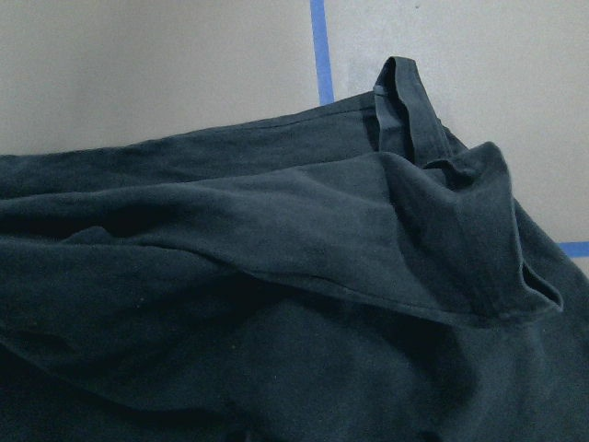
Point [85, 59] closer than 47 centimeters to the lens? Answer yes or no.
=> yes
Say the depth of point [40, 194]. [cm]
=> 23.7 centimeters
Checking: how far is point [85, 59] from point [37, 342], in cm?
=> 18.2 centimeters
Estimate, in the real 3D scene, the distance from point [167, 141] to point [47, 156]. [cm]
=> 7.3 centimeters
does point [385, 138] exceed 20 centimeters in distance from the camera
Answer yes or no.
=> yes
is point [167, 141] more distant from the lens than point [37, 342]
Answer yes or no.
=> yes
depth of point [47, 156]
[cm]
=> 25.7 centimeters
